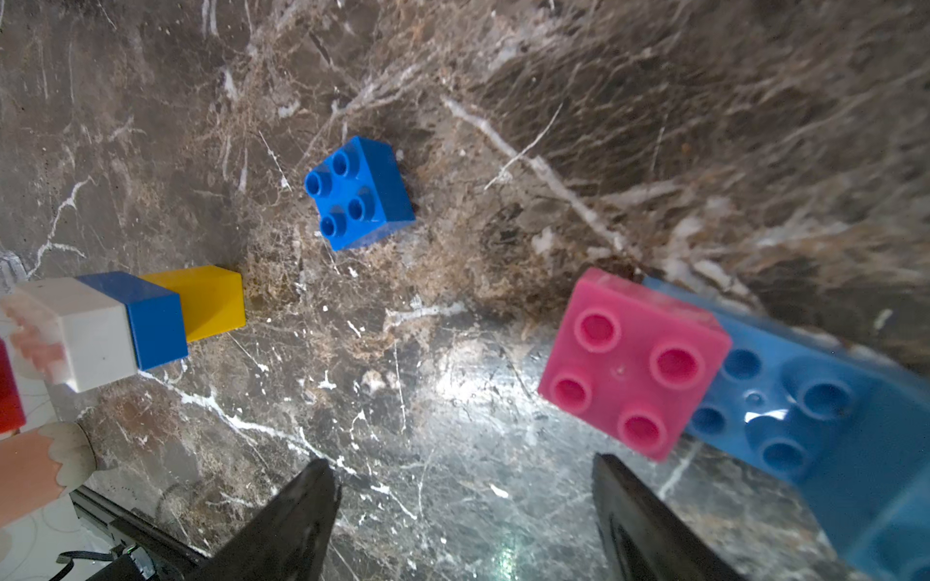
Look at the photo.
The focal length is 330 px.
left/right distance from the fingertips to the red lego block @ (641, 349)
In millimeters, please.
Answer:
right by 38 mm
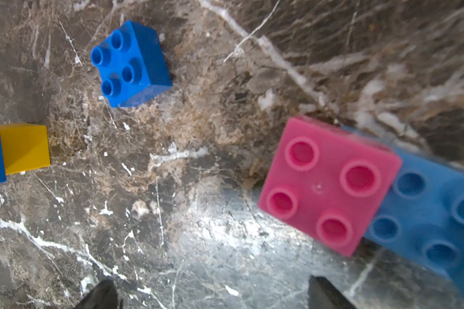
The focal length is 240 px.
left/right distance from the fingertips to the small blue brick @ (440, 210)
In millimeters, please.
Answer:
right by 72 mm
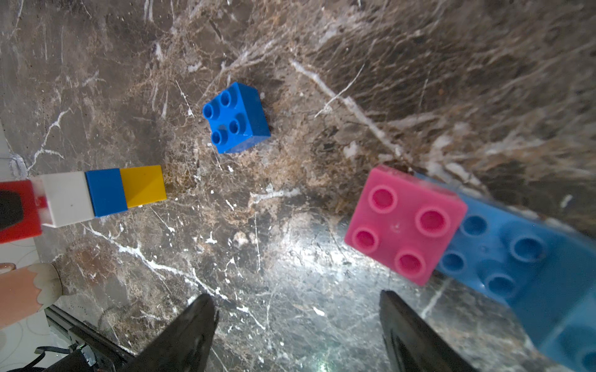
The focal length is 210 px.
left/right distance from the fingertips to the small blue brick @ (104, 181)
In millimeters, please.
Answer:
left by 144 mm
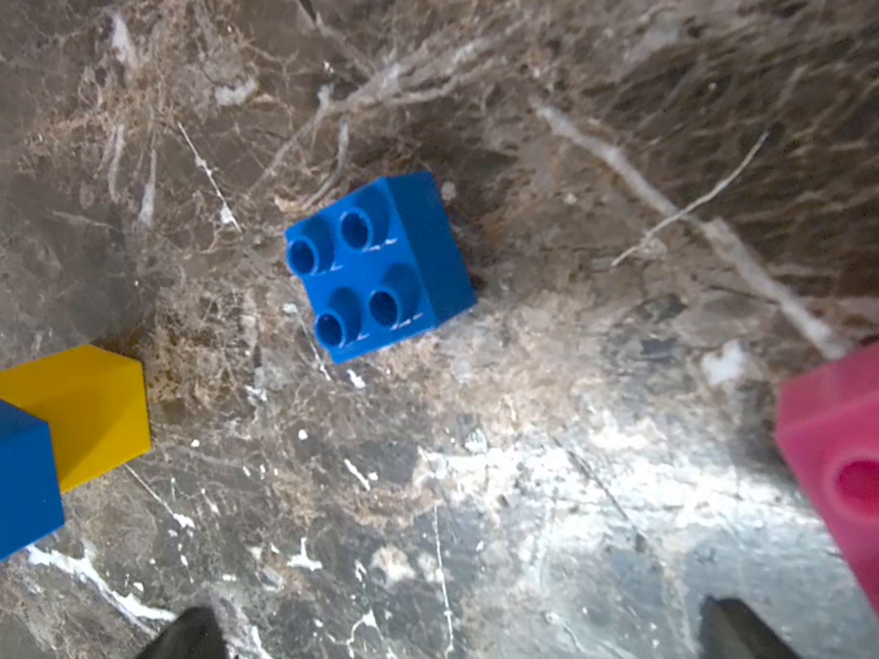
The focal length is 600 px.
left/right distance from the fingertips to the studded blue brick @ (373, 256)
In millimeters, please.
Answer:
left by 20 mm
